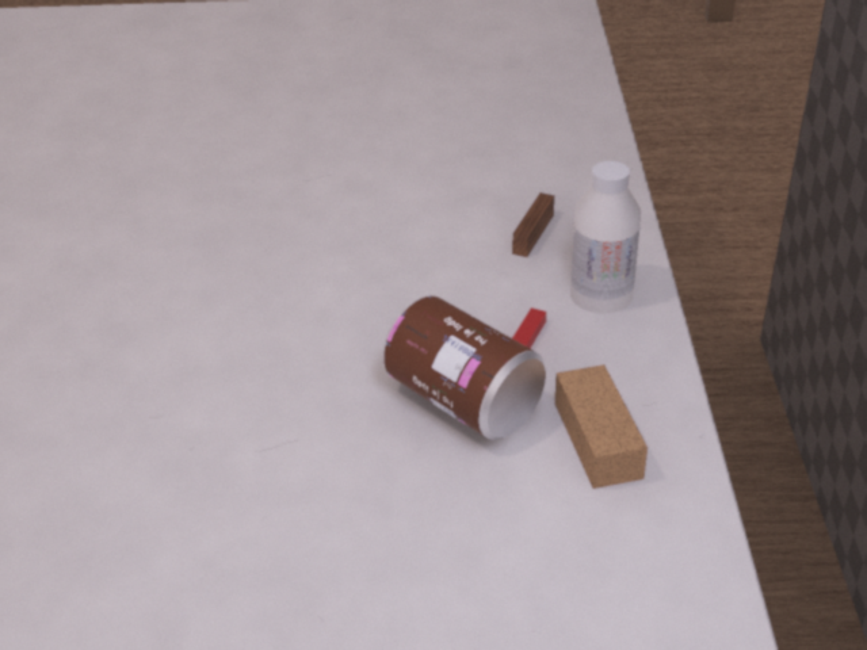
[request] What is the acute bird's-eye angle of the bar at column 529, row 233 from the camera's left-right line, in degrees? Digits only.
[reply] 66
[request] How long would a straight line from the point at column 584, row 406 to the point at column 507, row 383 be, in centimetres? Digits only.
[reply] 6.3
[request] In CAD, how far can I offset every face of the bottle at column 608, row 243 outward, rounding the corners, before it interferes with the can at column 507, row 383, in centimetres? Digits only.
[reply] 11.8
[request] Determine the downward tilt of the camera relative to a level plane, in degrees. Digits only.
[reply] 39
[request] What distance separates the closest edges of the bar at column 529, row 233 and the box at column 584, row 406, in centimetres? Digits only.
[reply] 19.6
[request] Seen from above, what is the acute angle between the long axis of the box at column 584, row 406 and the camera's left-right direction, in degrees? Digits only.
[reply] 78
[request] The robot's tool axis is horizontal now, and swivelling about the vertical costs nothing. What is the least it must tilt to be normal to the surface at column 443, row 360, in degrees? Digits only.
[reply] 44
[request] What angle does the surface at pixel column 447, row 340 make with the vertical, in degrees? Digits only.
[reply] 67
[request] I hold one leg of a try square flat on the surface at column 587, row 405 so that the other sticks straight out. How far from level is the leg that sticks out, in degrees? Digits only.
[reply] 90
